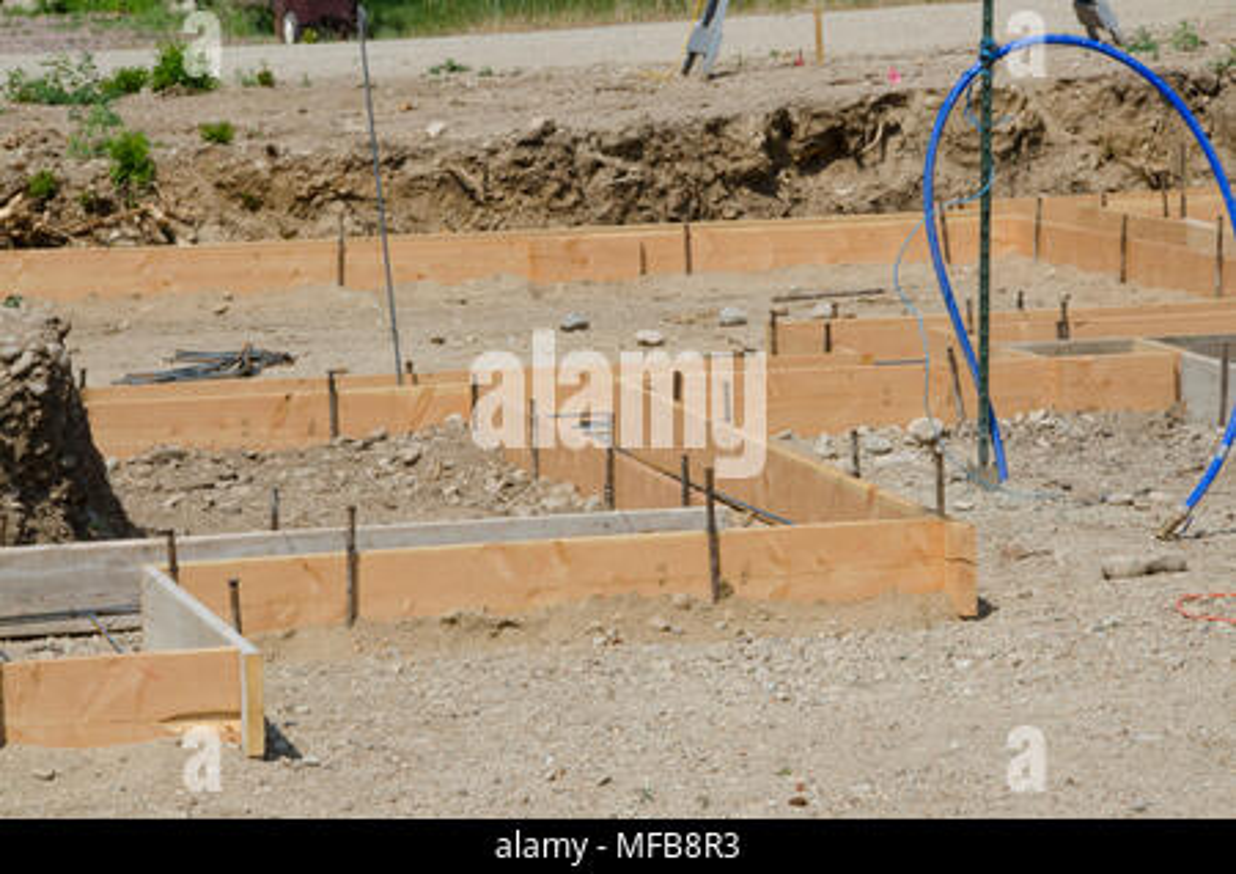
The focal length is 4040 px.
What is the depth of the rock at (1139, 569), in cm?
1521.1
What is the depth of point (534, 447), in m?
18.578
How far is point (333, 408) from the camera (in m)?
19.531
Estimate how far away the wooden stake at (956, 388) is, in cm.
2050.0
